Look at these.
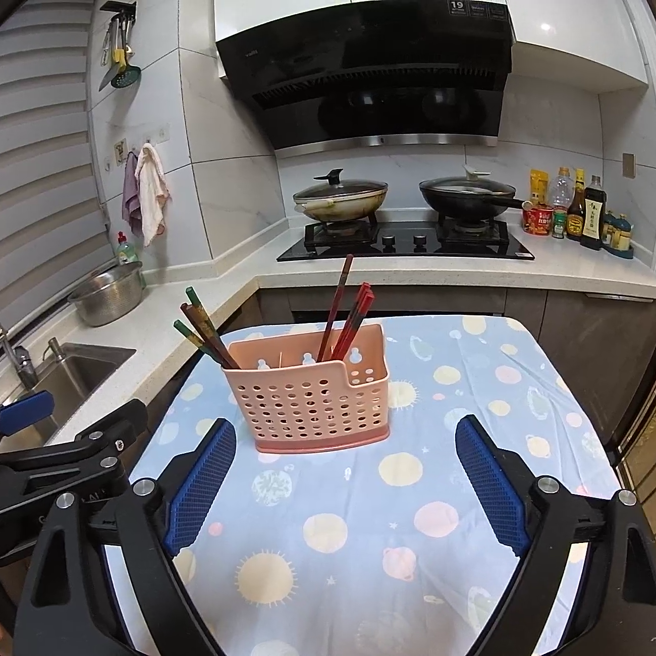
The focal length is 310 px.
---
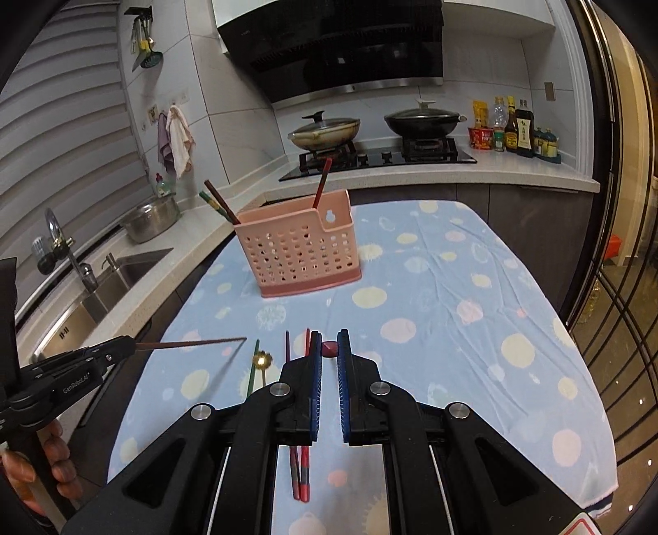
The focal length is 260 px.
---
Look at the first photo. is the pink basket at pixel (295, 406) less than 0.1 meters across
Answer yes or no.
No
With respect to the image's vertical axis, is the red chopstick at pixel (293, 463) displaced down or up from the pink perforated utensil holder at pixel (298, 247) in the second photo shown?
Down
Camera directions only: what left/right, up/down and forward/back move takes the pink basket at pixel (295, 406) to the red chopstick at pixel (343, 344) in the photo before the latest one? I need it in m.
Right: 0.056 meters, then up: 0.072 meters, then back: 0.036 meters
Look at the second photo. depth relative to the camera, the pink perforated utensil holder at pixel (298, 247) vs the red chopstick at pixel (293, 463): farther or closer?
Farther
